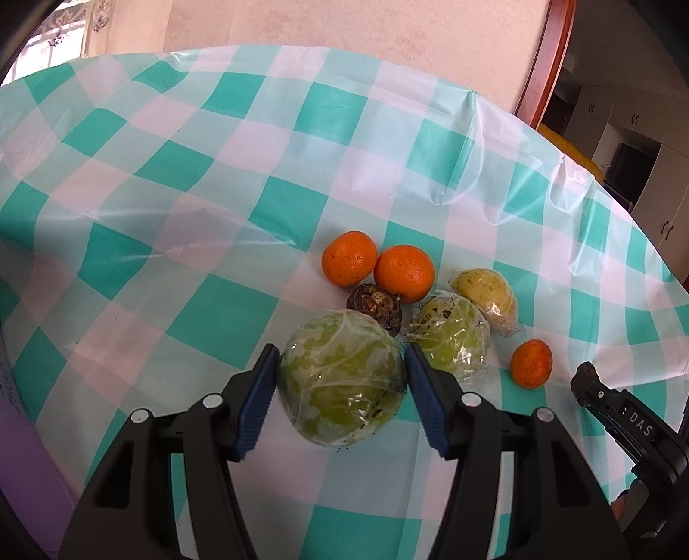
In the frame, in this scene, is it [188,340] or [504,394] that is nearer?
[188,340]

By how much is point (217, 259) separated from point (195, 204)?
0.155ft

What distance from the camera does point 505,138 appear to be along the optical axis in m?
0.205

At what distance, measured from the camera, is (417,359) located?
101 mm

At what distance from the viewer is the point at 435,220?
9.40 inches

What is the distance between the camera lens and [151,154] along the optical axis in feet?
0.563

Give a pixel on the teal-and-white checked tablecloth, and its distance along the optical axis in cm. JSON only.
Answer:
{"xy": [172, 194], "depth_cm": 16.8}

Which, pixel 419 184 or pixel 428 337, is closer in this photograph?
pixel 428 337

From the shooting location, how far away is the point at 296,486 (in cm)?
9.7

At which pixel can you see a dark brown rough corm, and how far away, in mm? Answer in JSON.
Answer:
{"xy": [376, 307], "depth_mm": 163}

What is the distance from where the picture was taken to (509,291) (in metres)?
0.168

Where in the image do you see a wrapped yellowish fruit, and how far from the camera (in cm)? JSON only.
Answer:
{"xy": [487, 297], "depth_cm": 16.3}

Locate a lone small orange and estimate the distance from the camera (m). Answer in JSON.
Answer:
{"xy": [531, 363], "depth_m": 0.148}

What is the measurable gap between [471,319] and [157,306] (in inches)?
8.04

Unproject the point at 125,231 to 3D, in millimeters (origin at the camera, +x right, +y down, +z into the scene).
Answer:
(-164, -39, 146)

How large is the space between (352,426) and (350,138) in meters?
0.233

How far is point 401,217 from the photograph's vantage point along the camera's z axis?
237mm

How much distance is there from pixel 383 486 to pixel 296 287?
0.459 ft

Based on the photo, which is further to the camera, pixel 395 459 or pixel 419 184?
pixel 419 184

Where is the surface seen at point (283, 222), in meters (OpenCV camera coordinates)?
(-0.051, -0.051, 0.215)

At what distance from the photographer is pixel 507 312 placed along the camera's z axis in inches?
6.47
